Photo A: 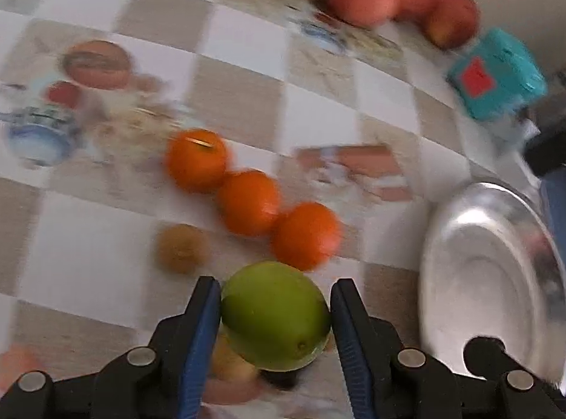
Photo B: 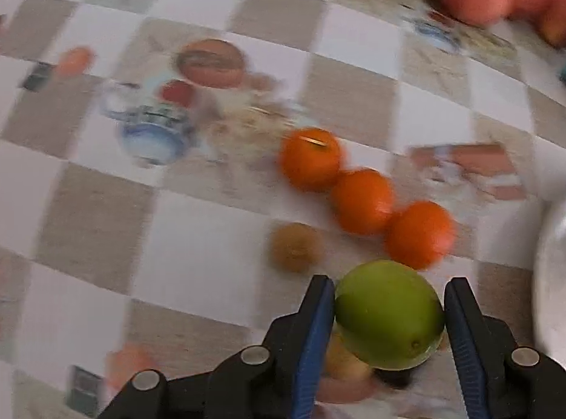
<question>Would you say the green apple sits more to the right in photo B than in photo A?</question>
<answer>yes</answer>
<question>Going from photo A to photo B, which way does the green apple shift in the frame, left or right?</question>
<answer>right</answer>
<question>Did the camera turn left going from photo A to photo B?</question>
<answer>yes</answer>
